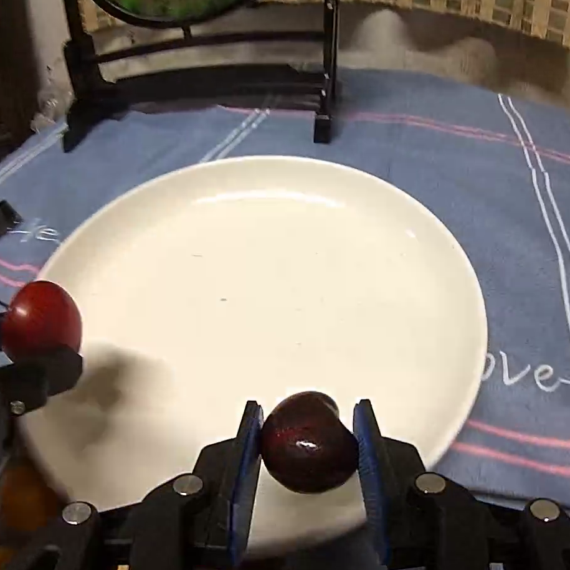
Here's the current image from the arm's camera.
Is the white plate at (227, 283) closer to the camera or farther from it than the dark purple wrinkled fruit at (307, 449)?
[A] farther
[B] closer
[A]

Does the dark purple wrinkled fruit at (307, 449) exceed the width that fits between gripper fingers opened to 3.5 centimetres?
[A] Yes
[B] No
[B]

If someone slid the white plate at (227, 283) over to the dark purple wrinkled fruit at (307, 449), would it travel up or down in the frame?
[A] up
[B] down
[B]

